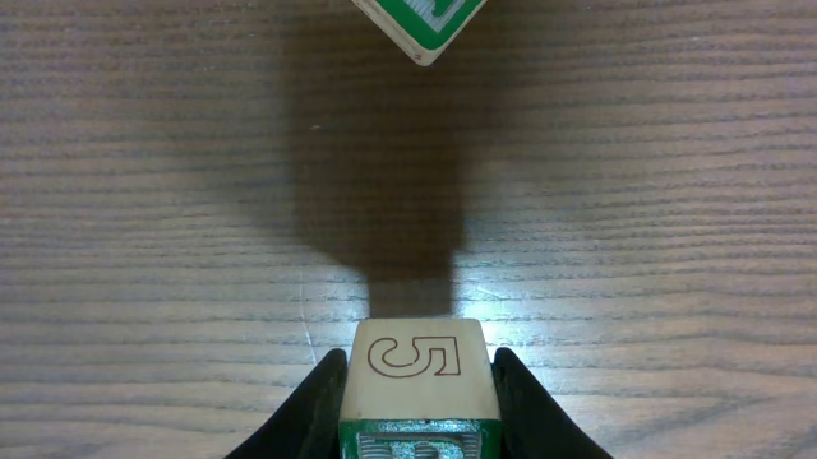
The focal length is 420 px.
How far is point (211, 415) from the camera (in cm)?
13.5
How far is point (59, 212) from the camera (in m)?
0.115
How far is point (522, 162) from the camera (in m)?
0.114
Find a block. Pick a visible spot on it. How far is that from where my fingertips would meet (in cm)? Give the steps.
Where the fingertips would meet: at (407, 376), depth ≈ 9.5 cm
Block: at (421, 406), depth ≈ 7.4 cm
Forward = object depth − fingertip depth = 7.4 − 9.5 = -2.1 cm
Right of the fingertips ≈ 0.3 cm
Down from the fingertips ≈ -0.2 cm
Total distance = √(forward² + right² + down²) = √((-2.1)² + 0.3² + (-0.2)²) = 2.1 cm
